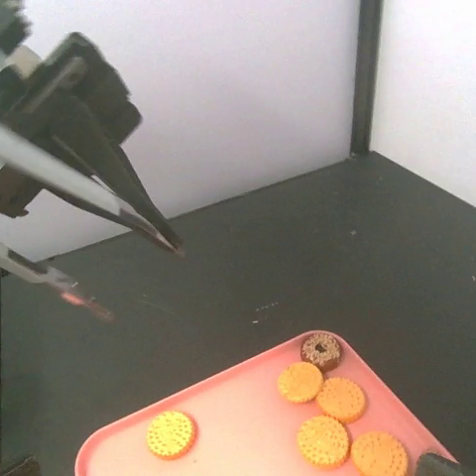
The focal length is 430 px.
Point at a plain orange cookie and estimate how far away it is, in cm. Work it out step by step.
Pixel: (322, 433)
Opposite edges: (297, 442), (349, 442)
Apparent size = 349 - 297 = 52 px
Physical size ~ 4.7 cm
Depth = focal length * physical size / apparent size = 430 * 4.7 / 52 = 38.9 cm
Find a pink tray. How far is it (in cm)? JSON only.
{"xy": [250, 421], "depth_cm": 42.7}
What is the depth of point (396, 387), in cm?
44.0
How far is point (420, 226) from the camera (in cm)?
64.6
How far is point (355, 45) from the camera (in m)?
0.793
